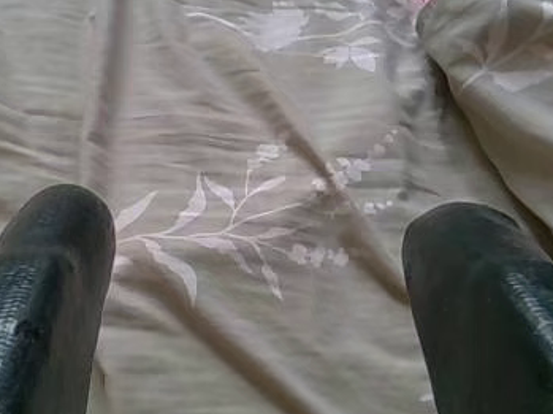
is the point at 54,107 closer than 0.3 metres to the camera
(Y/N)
N
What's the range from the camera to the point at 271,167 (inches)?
18.2 inches.
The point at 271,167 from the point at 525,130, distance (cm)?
I get 18.1 centimetres.
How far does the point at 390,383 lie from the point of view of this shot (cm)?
About 41.1 centimetres from the camera.
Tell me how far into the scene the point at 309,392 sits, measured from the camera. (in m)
About 0.393 metres from the camera.
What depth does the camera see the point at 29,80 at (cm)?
The point at 29,80 sits about 45.3 centimetres away.
